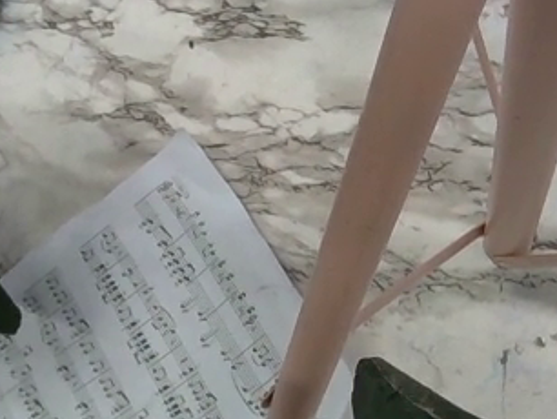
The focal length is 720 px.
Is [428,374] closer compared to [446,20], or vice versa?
[446,20]

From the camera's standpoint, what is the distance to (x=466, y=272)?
0.34m

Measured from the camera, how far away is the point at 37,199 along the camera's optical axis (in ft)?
1.35

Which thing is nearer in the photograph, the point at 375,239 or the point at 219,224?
the point at 375,239

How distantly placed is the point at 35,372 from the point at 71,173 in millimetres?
118

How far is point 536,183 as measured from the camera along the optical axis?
0.779 ft

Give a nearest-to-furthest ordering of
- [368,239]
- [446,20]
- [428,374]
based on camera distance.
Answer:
[446,20] < [368,239] < [428,374]

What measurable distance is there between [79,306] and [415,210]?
184mm

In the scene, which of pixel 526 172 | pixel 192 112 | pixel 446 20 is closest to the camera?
pixel 446 20

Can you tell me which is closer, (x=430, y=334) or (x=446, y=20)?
(x=446, y=20)

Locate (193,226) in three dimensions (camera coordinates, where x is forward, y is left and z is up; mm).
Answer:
(380, 46, -9)

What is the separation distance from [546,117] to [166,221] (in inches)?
9.10

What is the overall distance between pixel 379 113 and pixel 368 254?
0.03 metres

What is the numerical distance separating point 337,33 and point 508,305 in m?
0.17

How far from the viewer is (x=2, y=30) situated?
1.532 ft

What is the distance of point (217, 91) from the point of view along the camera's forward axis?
40.9 centimetres

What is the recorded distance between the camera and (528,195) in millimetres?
246

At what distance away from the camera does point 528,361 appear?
12.63 inches

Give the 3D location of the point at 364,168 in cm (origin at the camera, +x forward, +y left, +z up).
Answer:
(13.8, -1.6, 0.7)

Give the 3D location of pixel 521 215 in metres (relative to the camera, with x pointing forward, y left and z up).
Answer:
(0.262, -0.084, -0.003)

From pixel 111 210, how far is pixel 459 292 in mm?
190

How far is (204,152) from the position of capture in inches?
15.62

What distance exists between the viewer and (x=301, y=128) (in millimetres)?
389
